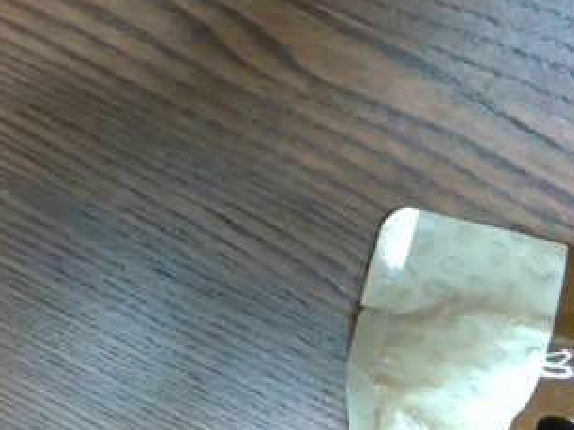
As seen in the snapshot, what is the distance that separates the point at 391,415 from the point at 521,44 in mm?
104

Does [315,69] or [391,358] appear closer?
[315,69]

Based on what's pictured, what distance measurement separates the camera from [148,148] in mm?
163

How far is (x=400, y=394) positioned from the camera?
17.8 centimetres

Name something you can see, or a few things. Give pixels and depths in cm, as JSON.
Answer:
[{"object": "brown pouch", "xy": [476, 366], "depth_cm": 17.1}]

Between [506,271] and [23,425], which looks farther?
[23,425]

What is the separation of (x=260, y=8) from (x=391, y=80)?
0.118 ft

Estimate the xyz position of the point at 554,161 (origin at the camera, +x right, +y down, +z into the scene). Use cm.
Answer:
(6.3, -1.3, 15.9)

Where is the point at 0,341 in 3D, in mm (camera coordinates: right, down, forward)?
(-92, 41, 185)

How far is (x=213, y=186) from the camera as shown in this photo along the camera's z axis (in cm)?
16.6

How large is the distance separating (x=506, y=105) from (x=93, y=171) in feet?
0.349

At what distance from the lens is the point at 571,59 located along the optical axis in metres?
0.152

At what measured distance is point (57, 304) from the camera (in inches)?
7.07

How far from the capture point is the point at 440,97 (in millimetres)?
156

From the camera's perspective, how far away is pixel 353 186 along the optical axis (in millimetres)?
163

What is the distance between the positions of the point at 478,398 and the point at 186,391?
0.083 metres

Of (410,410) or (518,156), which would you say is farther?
(410,410)

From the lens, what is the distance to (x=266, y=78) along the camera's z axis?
0.512 feet
